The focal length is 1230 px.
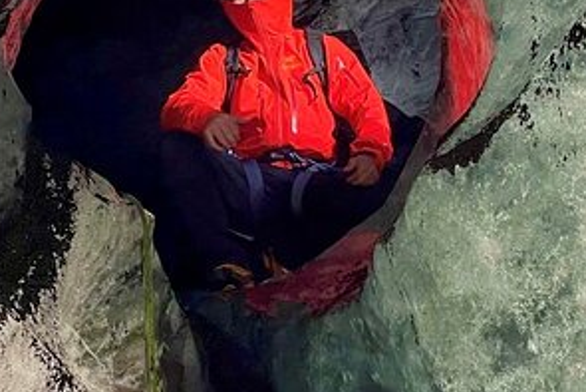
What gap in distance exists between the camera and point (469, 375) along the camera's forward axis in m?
1.27

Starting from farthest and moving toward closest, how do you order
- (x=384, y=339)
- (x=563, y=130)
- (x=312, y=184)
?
(x=312, y=184)
(x=384, y=339)
(x=563, y=130)

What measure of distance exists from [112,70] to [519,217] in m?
1.43

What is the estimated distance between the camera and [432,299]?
1339 millimetres

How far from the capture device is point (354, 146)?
2.17m

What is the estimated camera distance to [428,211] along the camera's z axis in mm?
1362

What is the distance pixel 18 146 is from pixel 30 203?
0.33 feet

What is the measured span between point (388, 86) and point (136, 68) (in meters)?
0.52

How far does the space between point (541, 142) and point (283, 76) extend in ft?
3.44

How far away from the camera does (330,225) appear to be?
7.01 feet

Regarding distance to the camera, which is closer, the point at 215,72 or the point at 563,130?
the point at 563,130

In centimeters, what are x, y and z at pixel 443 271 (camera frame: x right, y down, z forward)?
(16, 8, 132)

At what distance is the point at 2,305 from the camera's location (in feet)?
4.64

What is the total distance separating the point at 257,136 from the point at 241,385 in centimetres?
68

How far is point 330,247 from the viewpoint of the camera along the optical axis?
2015 millimetres

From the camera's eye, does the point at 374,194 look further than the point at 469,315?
Yes

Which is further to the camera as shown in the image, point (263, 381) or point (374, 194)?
point (374, 194)

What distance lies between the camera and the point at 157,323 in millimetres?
1525

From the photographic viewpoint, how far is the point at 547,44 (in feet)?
4.11

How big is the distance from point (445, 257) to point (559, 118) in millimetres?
230

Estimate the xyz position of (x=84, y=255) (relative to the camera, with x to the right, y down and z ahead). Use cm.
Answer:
(-25, 7, 151)

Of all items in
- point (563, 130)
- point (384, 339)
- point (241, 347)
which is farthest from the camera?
point (241, 347)

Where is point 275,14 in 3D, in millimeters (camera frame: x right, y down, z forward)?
(-32, -320, 2158)
